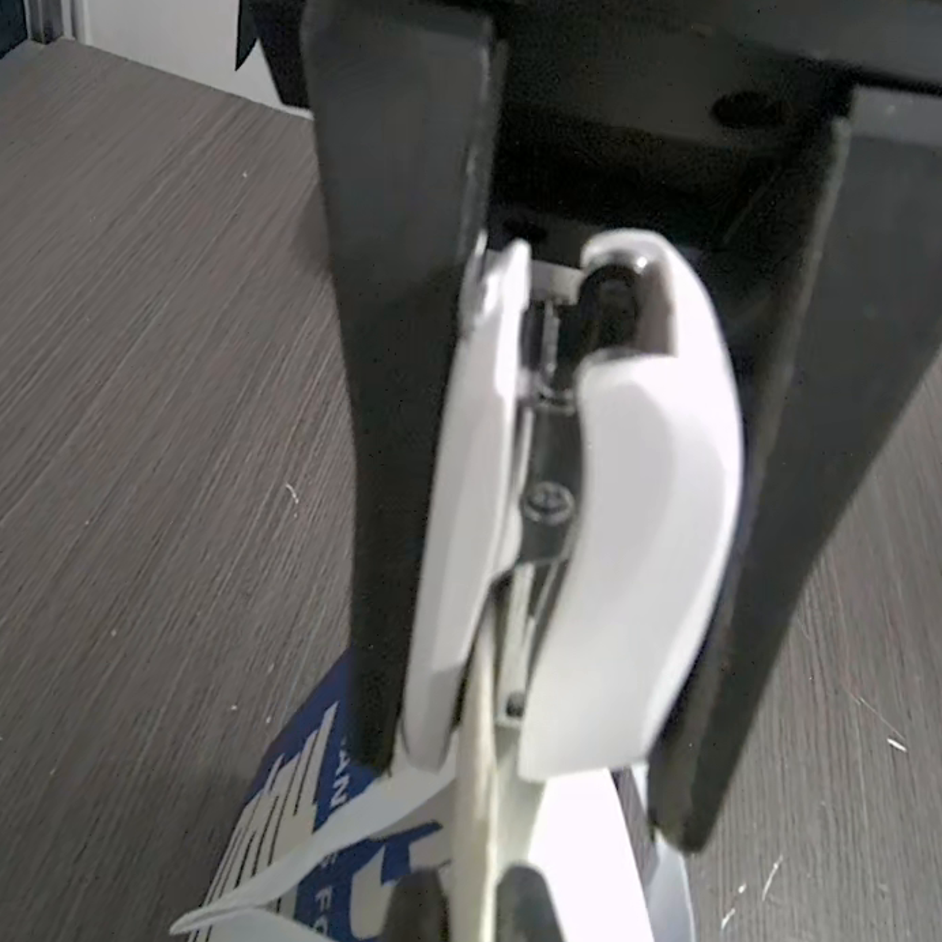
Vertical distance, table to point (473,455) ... 27.7cm
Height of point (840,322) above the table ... 29.1cm
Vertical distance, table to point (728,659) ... 26.4cm
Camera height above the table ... 33.5cm
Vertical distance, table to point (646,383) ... 28.9cm
